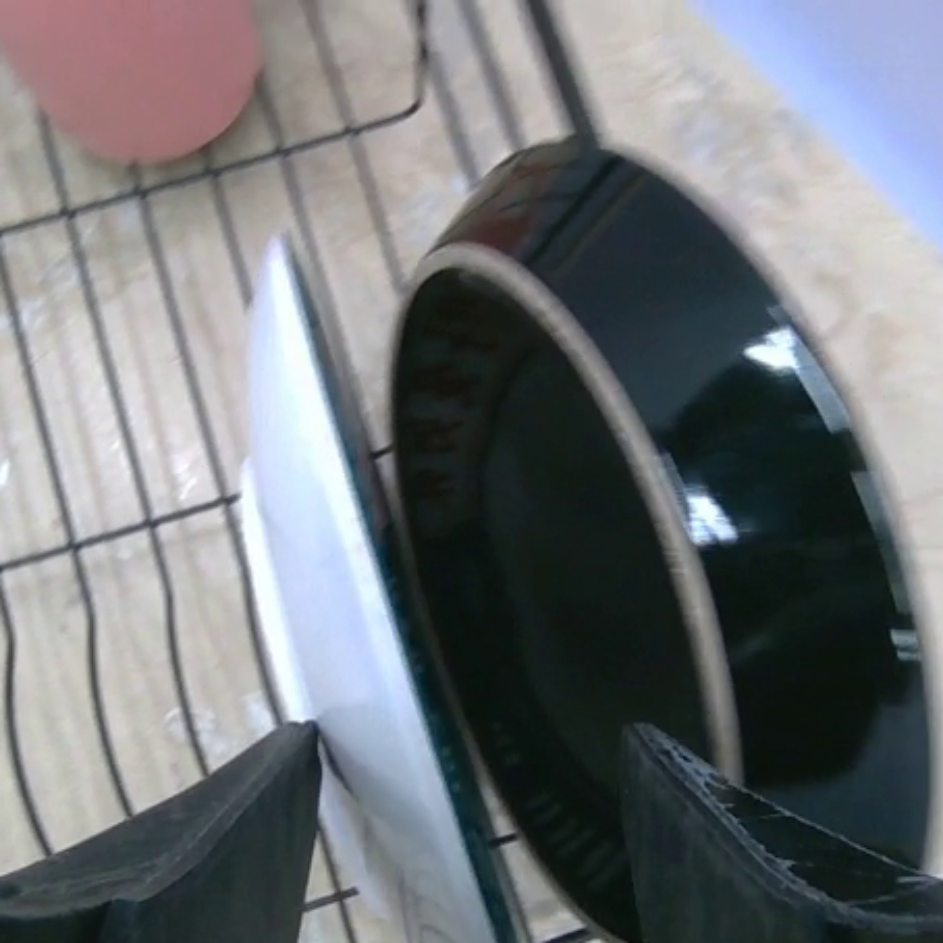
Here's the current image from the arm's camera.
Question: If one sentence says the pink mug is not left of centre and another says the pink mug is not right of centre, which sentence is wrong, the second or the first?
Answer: the first

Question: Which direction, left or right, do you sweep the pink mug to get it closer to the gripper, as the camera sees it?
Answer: right

